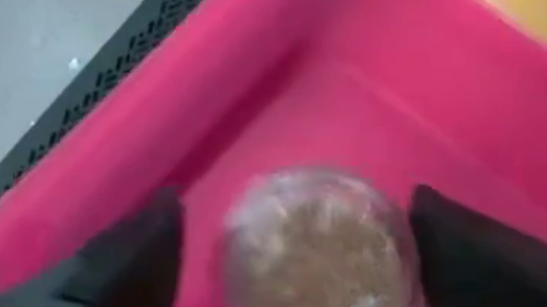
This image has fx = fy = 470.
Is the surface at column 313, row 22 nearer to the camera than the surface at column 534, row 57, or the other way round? The surface at column 534, row 57, I think.
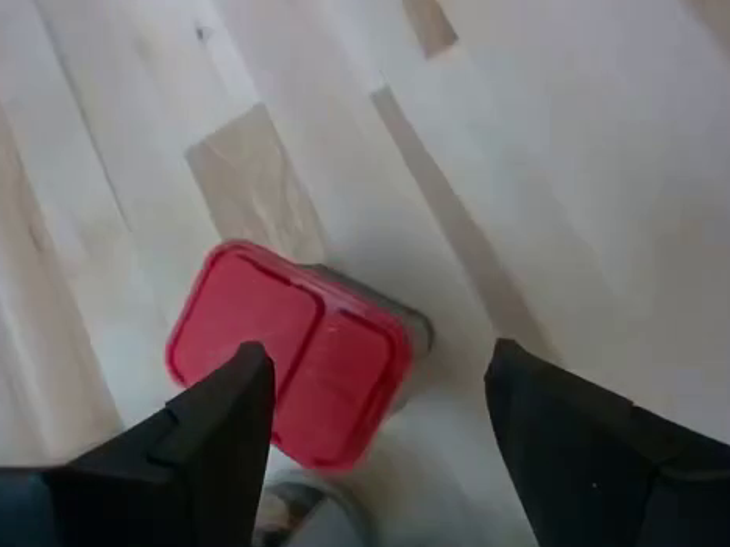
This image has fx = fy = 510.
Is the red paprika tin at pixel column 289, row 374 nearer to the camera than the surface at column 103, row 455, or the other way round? The surface at column 103, row 455, I think.
